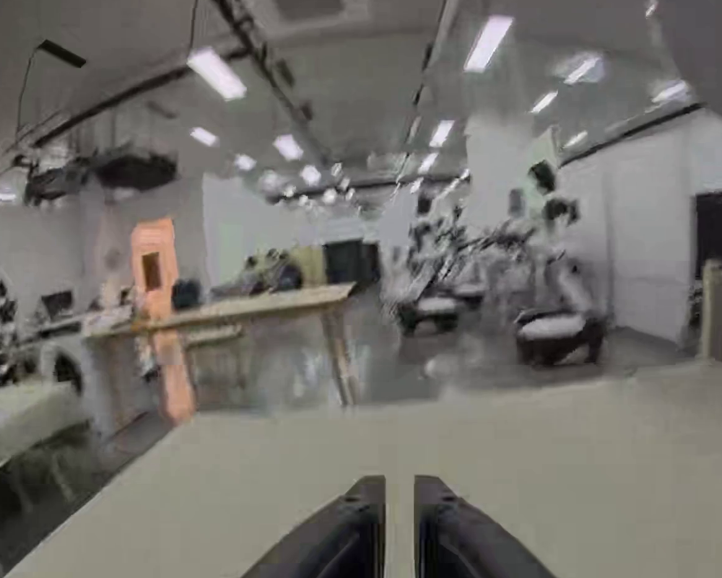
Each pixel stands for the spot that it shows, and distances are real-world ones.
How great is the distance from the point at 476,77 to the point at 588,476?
6.722 metres

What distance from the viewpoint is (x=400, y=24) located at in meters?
5.143

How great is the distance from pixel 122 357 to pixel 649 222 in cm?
436.0

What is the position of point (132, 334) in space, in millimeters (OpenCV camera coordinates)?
(-1408, 238, 1871)

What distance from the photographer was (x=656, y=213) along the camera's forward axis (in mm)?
2231

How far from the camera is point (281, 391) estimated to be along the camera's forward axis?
8.873ft

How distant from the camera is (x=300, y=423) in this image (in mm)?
1032

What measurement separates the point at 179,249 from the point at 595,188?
283.80 inches

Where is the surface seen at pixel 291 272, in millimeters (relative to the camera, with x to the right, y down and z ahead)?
(-1356, -327, 6850)

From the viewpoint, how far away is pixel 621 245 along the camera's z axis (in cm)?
273.0

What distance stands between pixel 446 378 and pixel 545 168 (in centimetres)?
180.3

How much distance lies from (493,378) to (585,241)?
6.934ft

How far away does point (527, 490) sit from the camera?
0.552 metres

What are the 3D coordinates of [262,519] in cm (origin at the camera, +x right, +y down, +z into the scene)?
(-20.7, 44.8, 58.2)

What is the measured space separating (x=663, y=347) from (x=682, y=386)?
2148mm

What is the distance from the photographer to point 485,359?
279.2 cm

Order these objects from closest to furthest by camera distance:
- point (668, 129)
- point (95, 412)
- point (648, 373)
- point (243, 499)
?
point (243, 499) < point (648, 373) < point (95, 412) < point (668, 129)

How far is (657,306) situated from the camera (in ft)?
7.593

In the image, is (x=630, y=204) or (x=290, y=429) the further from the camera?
(x=630, y=204)

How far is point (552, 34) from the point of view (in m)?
4.995

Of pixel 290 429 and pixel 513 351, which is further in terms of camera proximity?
pixel 513 351

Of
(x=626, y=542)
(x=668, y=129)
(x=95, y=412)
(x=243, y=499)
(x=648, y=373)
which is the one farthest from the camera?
(x=668, y=129)

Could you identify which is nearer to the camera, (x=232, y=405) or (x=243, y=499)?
(x=243, y=499)
